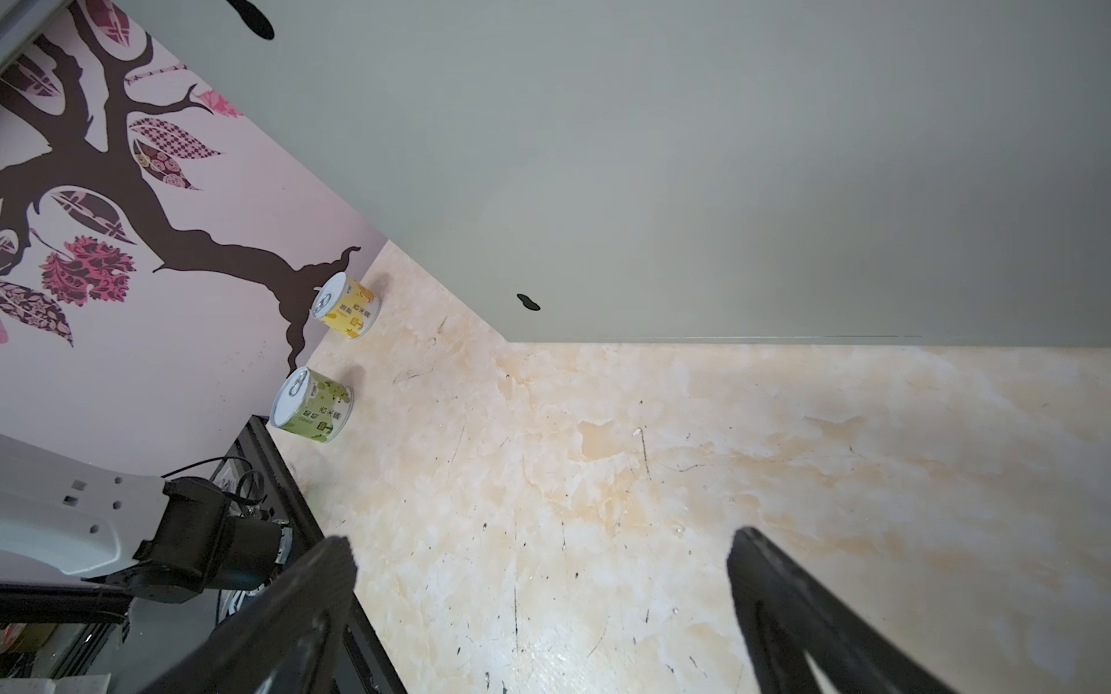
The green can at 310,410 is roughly 91 mm across.
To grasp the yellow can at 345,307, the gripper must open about 92 mm.
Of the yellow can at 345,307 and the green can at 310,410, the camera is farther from the yellow can.
